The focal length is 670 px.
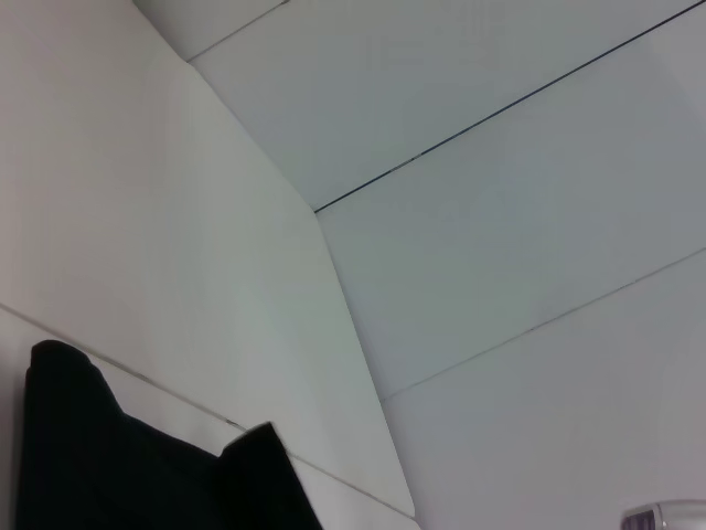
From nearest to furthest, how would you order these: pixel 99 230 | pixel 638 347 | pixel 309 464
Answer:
1. pixel 99 230
2. pixel 309 464
3. pixel 638 347

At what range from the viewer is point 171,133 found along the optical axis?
0.727 metres

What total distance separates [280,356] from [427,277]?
1.358ft

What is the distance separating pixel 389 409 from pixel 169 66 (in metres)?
0.559

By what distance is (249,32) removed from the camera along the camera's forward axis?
912 millimetres

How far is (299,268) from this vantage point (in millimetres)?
941

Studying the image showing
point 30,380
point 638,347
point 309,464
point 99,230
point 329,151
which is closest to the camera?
point 30,380

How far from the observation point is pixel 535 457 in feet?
2.871

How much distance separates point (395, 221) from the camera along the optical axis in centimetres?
114.7

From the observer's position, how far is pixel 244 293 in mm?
702

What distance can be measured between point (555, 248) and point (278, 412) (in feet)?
1.803

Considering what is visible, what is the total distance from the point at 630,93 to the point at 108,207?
876 millimetres

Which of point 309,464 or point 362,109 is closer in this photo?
point 309,464

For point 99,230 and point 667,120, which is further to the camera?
point 667,120

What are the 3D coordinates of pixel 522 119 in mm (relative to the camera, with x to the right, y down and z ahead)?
(297, -251, 1136)

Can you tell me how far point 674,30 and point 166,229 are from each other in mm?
921

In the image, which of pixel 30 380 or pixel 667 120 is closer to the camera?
pixel 30 380

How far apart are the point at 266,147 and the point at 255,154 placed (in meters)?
0.053

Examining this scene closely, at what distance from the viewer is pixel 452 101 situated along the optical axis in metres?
1.117

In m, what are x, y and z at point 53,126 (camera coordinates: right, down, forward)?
(-0.217, -0.106, 0.504)

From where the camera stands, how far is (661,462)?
814 mm

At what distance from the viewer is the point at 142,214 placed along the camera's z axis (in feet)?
1.874

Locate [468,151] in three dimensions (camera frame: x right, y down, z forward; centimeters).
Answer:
(21.0, -20.0, 115.1)
